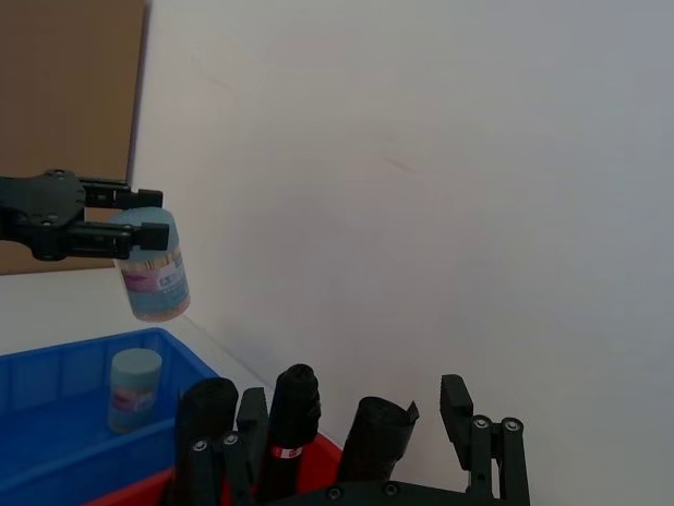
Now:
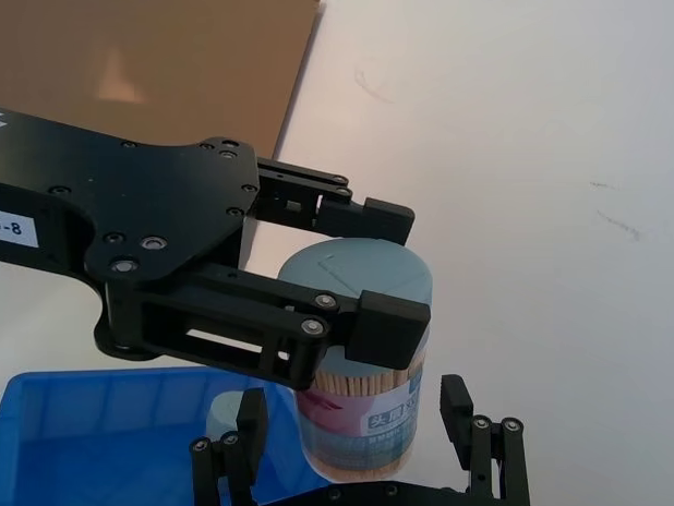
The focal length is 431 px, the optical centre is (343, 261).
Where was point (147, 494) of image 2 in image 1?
[71, 445]
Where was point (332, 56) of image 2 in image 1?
[166, 45]
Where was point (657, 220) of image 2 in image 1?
[414, 153]
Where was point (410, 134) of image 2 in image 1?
[245, 111]
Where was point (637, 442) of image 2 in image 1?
[425, 305]
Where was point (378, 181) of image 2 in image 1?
[228, 154]
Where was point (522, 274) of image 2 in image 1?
[343, 208]
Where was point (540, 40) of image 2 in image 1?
[326, 26]
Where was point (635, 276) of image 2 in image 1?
[408, 194]
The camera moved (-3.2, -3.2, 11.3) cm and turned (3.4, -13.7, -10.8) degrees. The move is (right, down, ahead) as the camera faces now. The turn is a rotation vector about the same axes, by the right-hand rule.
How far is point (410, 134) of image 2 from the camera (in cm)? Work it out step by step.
In image 1: (245, 111)
Lens distortion: small
With the camera's turn undone = (245, 111) rotated by (-3.4, 13.7, 10.8) degrees = (376, 136)
Disparity in x = 376 - 410 = -34 px
Pixels from centre = 376 - 343 = 33 px
Depth = (focal length * move right - pixels from centre * move ahead) / disparity = (431 * (-3.2) - 33 * 11.3) / (-34) = (-1379.2 - 372.9) / (-34) = -1752.1 / (-34) = 51.5 cm
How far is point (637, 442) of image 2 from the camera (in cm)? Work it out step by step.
In image 1: (425, 305)
Lens distortion: small
With the camera's turn undone = (425, 305) rotated by (-3.4, 13.7, 10.8) degrees = (526, 362)
Disparity in x = 526 - 637 = -111 px
Pixels from centre = 526 - 343 = 183 px
Depth = (focal length * move right - pixels from centre * move ahead) / disparity = (431 * (-3.2) - 183 * 11.3) / (-111) = (-1379.2 - 2067.9) / (-111) = -3447.1 / (-111) = 31.1 cm
